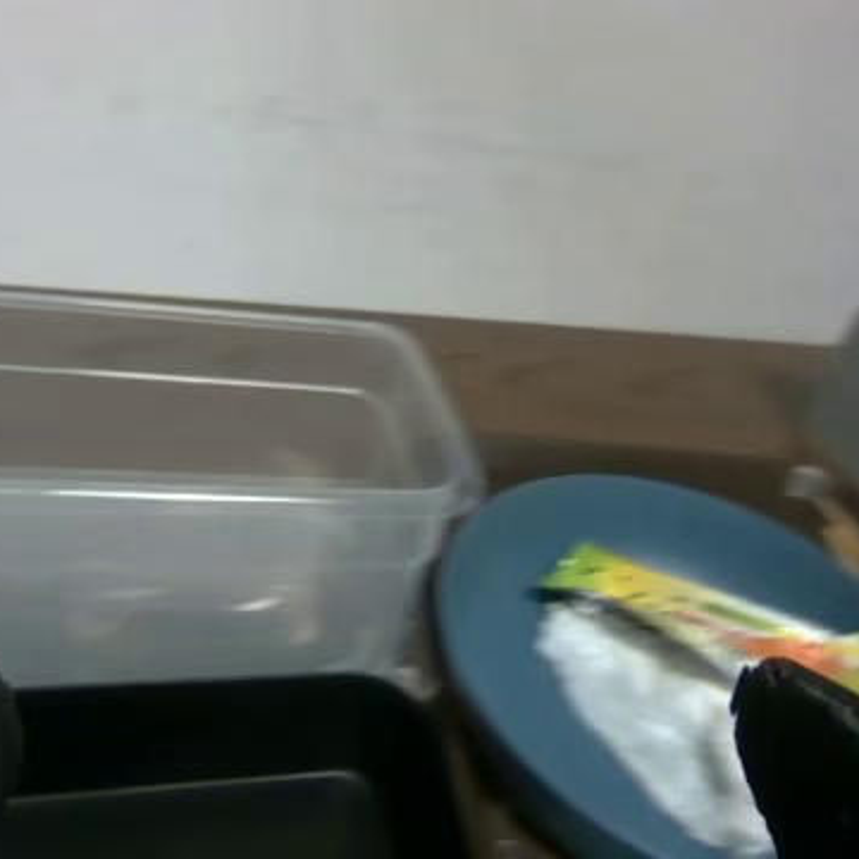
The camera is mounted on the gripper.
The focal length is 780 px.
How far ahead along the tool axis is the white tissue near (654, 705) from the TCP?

148 mm

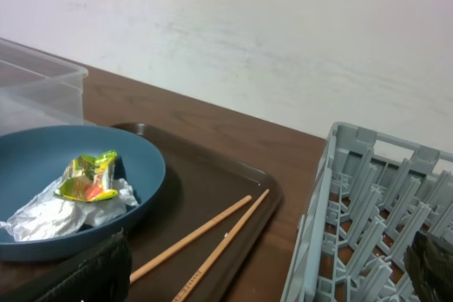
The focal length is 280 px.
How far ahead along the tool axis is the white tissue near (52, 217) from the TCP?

135 mm

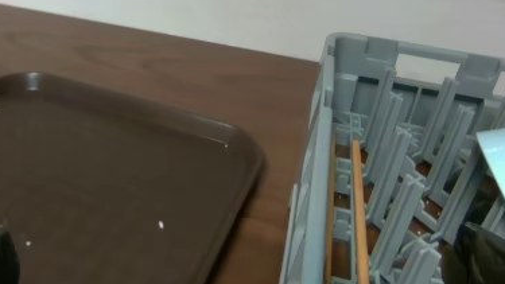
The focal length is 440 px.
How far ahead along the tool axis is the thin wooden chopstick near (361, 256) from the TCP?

151 mm

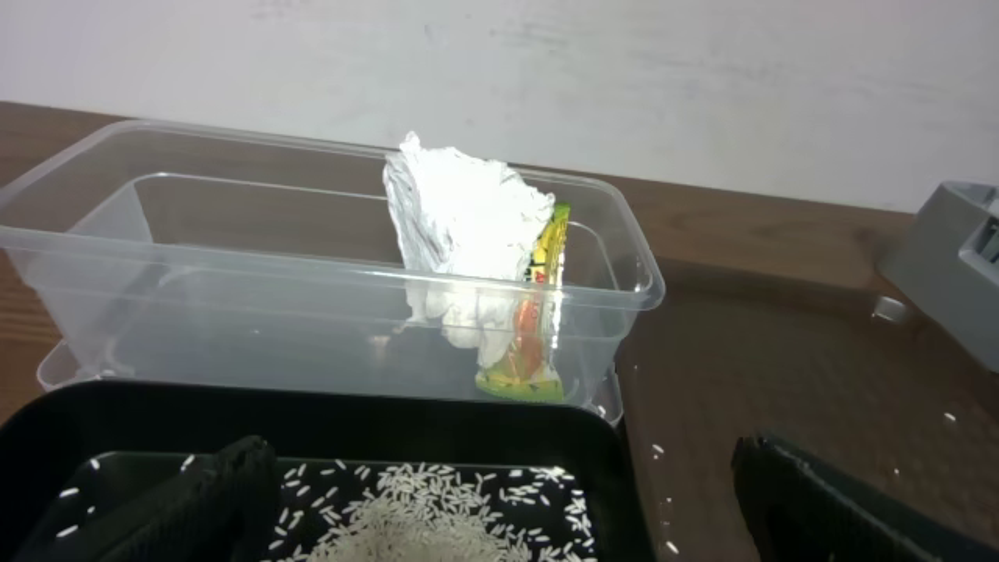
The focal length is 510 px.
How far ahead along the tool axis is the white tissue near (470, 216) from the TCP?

228 mm

